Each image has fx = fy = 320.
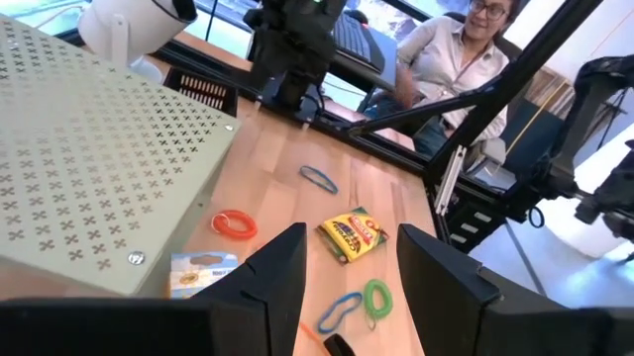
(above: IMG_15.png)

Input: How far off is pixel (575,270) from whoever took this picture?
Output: 95.6 in
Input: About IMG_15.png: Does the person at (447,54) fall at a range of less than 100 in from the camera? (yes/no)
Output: yes
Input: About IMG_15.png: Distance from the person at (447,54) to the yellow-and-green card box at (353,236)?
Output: 37.9 in
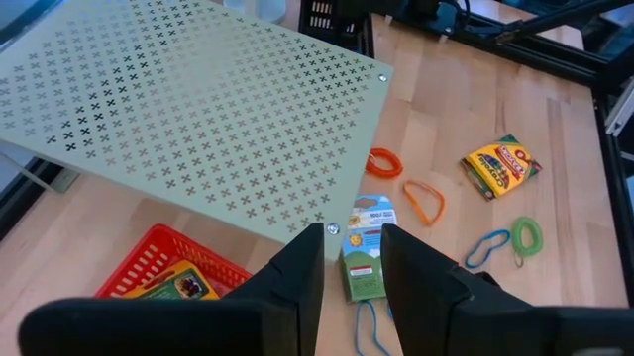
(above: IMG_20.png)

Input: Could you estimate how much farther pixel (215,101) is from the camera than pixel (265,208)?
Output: 1.5 in
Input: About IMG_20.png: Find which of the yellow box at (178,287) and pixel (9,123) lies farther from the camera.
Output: the yellow box at (178,287)
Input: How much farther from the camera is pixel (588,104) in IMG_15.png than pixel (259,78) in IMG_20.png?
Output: 13.3 in
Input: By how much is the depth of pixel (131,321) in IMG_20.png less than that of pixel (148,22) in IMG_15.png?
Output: 16.5 in
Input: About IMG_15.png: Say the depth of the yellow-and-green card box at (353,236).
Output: 18.9 in
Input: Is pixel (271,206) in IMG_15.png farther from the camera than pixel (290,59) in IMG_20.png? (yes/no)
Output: yes
